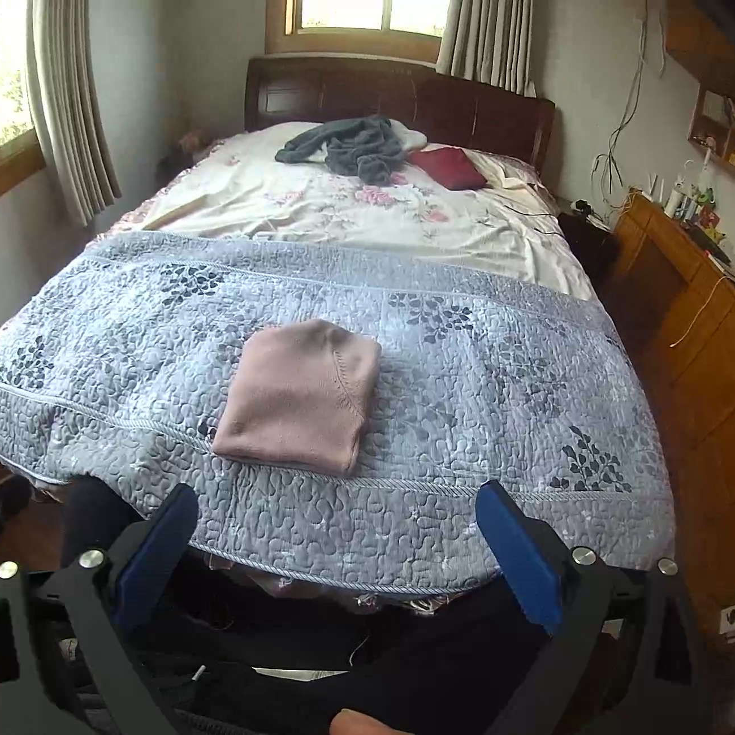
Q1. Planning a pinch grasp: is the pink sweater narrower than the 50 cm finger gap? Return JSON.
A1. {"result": true}

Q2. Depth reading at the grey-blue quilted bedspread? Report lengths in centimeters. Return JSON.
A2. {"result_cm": 61.4}

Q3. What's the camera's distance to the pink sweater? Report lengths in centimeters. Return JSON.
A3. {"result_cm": 54.8}

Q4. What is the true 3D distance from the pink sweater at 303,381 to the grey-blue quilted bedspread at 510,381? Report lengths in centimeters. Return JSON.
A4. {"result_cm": 39.6}

